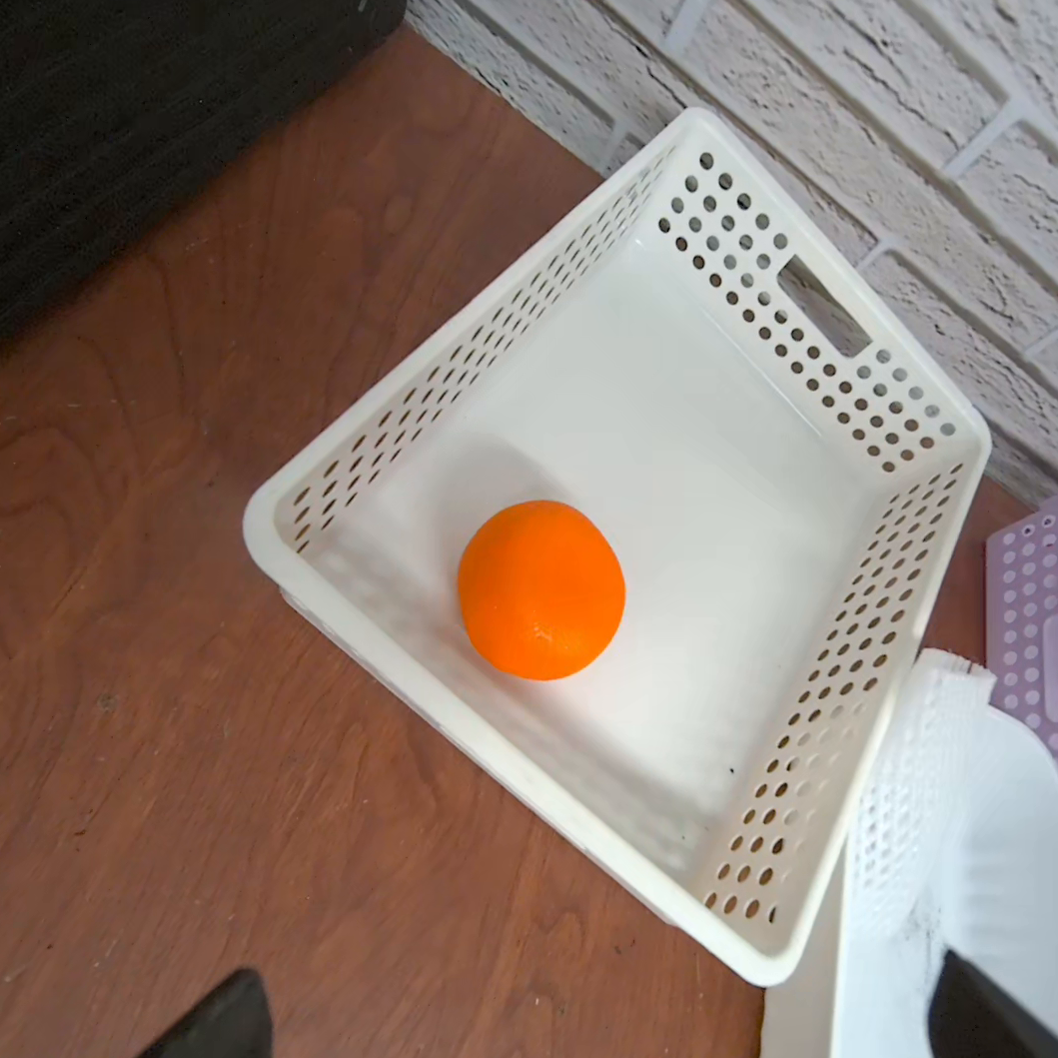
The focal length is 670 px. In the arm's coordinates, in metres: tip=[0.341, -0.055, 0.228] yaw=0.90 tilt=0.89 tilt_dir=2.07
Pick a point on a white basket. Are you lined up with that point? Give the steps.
White basket: at (636, 387)
Going straight down, the gripper lands at: (380, 898)
Offset right in the image ≈ 0.122 m
Offset up in the image ≈ 0.266 m
Image right, in the arm's axes = (cos(yaw), sin(yaw)) = (cos(0.90), sin(0.90)) = (0.622, 0.783)
Image up, in the arm's axes = (-sin(yaw), cos(yaw)) = (-0.783, 0.622)
Move = offset right × image right + offset up × image up = 0.122 × (0.622, 0.783) + 0.266 × (-0.783, 0.622) = (-0.132, 0.261) m
Goal = tip + move = (0.341, -0.055) + (-0.132, 0.261) = (0.209, 0.206) m
Distance to move = √((-0.132)² + 0.261²) = 0.292 m
Lined up (within 0.02 m)? 0.292 ≥ 0.02, so no
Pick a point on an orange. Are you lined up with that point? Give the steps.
Orange: at (543, 590)
Going straight down, the gripper lands at: (380, 898)
Offset right in the image ≈ 0.047 m
Offset up in the image ≈ 0.116 m
Image right, in the arm's axes = (cos(yaw), sin(yaw)) = (cos(0.90), sin(0.90)) = (0.622, 0.783)
Image up, in the arm's axes = (-sin(yaw), cos(yaw)) = (-0.783, 0.622)
Move = offset right × image right + offset up × image up = 0.047 × (0.622, 0.783) + 0.116 × (-0.783, 0.622) = (-0.062, 0.109) m
Goal = tip + move = (0.341, -0.055) + (-0.062, 0.109) = (0.279, 0.054) m
Distance to move = √((-0.062)² + 0.109²) = 0.125 m
Lined up (within 0.02 m)? 0.125 ≥ 0.02, so no
